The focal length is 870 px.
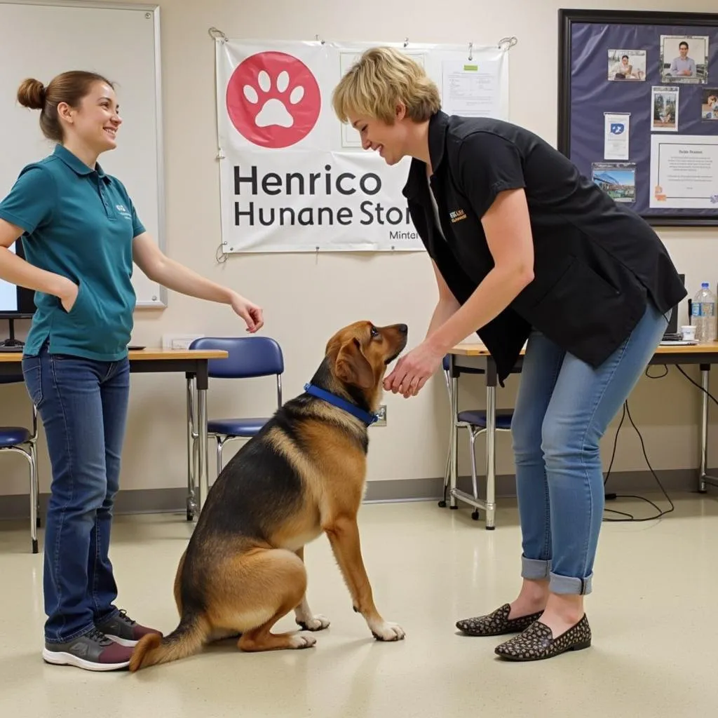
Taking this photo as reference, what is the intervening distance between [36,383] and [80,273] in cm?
31

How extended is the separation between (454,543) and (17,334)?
2460 mm

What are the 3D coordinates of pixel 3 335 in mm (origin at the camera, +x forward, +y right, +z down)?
(4426, -1815, -120)

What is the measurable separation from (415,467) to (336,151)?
5.92 feet

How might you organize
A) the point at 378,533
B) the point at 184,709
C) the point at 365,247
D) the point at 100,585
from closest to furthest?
the point at 184,709 → the point at 100,585 → the point at 378,533 → the point at 365,247

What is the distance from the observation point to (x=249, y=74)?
464 cm

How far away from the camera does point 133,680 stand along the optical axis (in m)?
2.25

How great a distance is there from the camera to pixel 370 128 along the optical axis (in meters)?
2.23

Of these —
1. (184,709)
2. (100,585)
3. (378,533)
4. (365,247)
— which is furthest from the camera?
(365,247)

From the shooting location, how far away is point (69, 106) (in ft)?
7.59

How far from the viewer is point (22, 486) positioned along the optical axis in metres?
4.50

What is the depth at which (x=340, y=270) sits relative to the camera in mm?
4781

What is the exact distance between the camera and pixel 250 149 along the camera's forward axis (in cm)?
467

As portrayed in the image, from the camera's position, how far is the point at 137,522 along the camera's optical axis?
14.3 feet

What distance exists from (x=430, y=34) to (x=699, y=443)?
2.83 m

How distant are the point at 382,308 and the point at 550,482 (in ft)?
8.59

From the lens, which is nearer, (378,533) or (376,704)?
(376,704)

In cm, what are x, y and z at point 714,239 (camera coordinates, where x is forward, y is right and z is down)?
(513, 211, -71)

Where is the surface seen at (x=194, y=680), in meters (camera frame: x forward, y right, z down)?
(2.24, -0.42, 0.83)

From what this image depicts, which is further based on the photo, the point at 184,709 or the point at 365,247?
the point at 365,247

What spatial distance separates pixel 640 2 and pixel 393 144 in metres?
3.45

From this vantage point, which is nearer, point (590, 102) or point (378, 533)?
point (378, 533)

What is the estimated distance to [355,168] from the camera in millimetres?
4762
